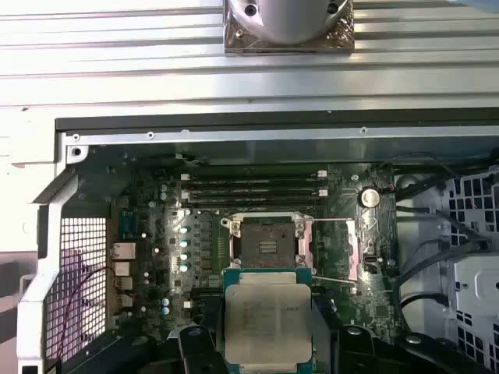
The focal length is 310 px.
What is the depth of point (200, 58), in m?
0.39
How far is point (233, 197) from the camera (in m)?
0.34
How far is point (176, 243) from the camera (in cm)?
34.3
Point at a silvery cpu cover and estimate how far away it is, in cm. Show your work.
Pixel: (259, 25)
Opposite edges: (224, 26), (353, 26)
Size in pixels = 353 - 224 = 129 px
Physical size ≈ 15.6 cm
Depth = focal length * physical size / size in pixels = 310 * 15.6 / 129 = 37.5 cm
